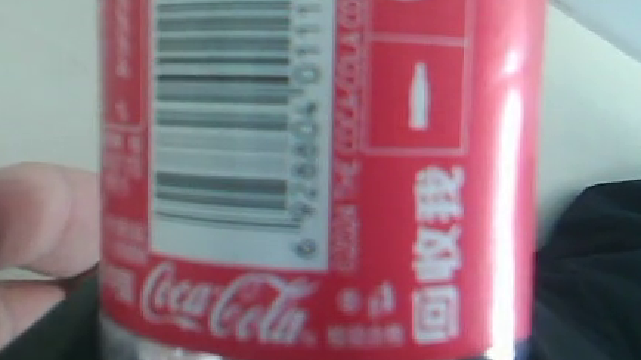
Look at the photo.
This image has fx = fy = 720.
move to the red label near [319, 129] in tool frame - 0.000 m right, then 0.046 m up, then 0.034 m back
